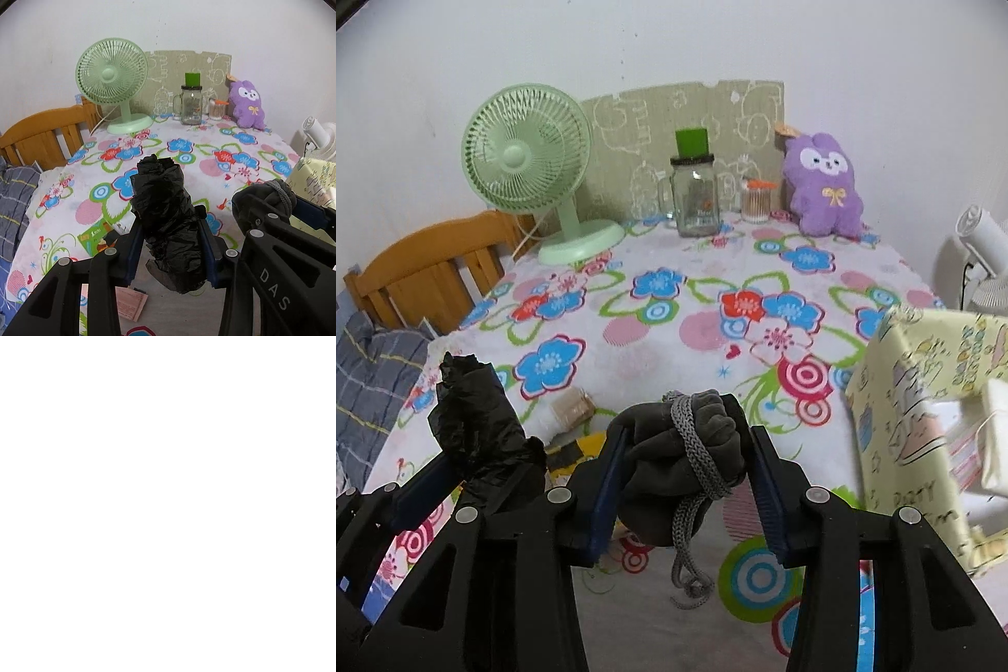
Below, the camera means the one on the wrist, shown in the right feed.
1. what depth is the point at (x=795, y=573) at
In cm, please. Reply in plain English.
The camera is separated from the point at (x=795, y=573) by 13.9 centimetres.
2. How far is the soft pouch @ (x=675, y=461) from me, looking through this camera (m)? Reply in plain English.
The soft pouch @ (x=675, y=461) has a depth from the camera of 0.100 metres.
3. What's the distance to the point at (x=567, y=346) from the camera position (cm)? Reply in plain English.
The range from the camera to the point at (x=567, y=346) is 34.0 centimetres.
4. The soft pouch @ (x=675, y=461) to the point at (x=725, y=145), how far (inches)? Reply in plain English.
The real-world distance between the soft pouch @ (x=675, y=461) and the point at (x=725, y=145) is approximately 24.0 inches.
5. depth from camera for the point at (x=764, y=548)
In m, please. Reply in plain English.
The point at (x=764, y=548) is at a depth of 0.157 metres.
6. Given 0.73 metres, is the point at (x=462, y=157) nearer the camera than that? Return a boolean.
True
